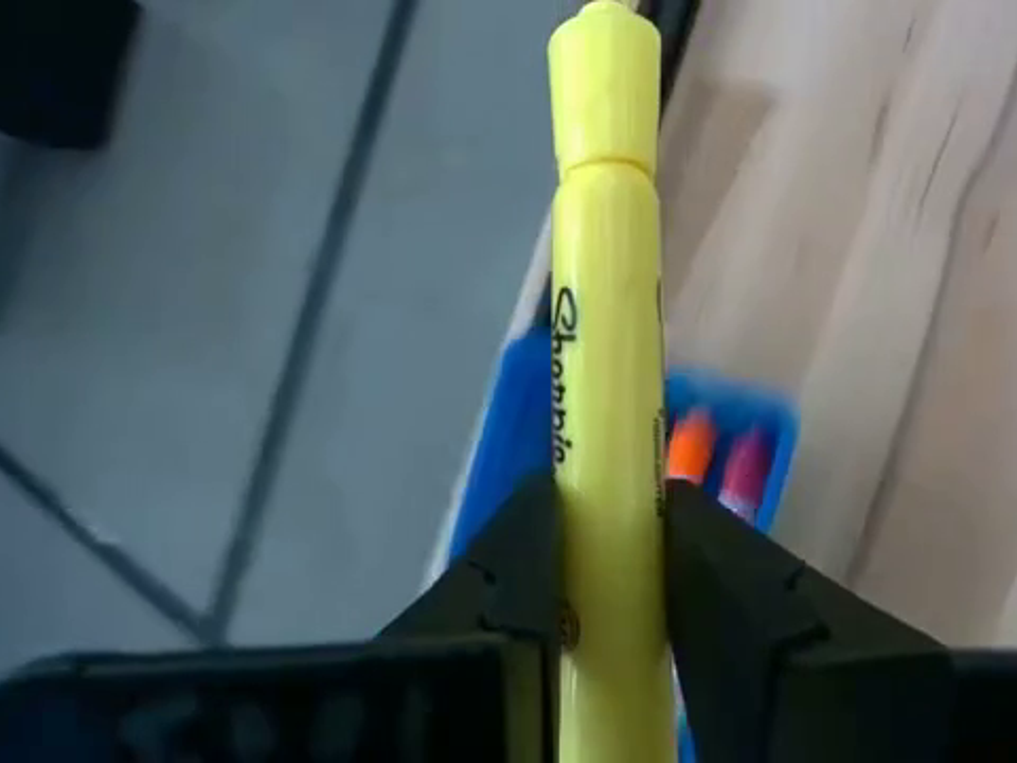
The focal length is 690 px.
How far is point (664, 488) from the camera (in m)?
0.10
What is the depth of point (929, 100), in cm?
25.6
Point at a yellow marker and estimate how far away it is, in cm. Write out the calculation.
Pixel: (607, 321)
Endpoints: (551, 383), (661, 380)
Span in the image = sqrt((661 - 551)**2 + (383 - 380)**2) = 110 px
True span ~ 1.6 cm
Depth = focal length * true span / span in the image = 690 * 1.6 / 110 = 10.0 cm
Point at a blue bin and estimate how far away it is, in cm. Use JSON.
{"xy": [725, 403], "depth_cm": 25.1}
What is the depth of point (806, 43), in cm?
27.9
